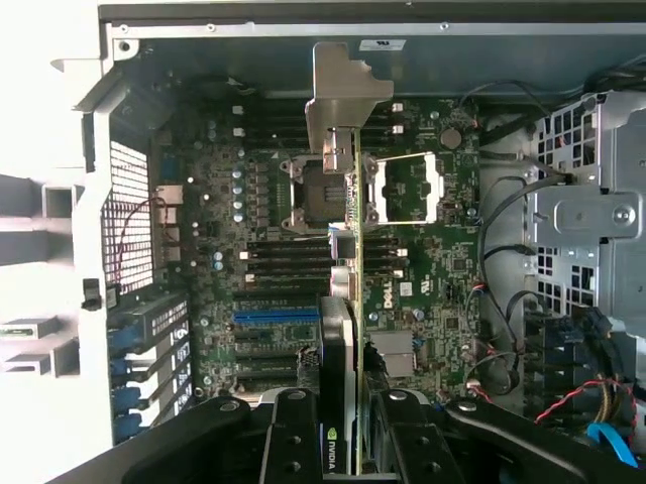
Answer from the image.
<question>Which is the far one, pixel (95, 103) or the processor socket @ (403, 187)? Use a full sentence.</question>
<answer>Seen from the camera, of pixel (95, 103) and the processor socket @ (403, 187) the further one is the processor socket @ (403, 187).</answer>
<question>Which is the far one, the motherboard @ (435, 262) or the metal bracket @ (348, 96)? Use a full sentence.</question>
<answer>Seen from the camera, of the motherboard @ (435, 262) and the metal bracket @ (348, 96) the further one is the motherboard.</answer>
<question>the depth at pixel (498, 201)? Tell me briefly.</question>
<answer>Measured from the camera, pixel (498, 201) is 39.8 cm away.</answer>
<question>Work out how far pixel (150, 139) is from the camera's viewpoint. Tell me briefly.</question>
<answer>The camera sees pixel (150, 139) at a depth of 34.5 cm.</answer>
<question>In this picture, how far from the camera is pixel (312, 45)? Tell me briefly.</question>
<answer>Pixel (312, 45) is at a depth of 25.9 cm.</answer>
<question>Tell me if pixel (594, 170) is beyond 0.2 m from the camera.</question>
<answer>yes</answer>
